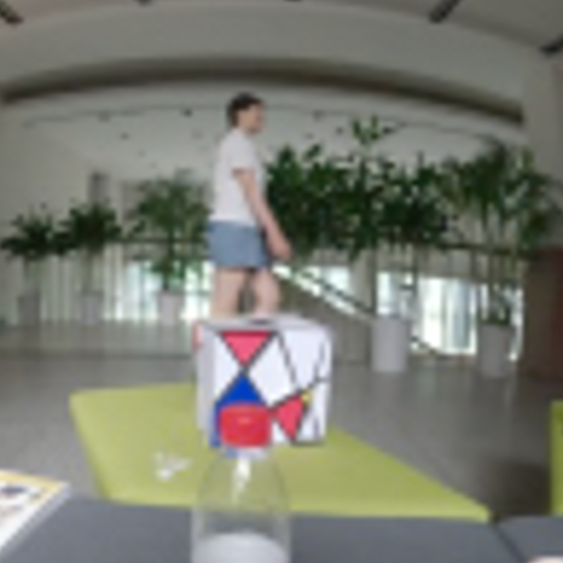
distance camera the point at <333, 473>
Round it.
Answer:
About 0.7 meters
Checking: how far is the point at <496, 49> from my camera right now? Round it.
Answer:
About 4.0 meters
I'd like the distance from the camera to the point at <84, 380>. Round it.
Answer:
About 3.3 meters
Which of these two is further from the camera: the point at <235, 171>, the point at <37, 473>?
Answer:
The point at <235, 171>
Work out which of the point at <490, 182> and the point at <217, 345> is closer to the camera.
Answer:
The point at <217, 345>
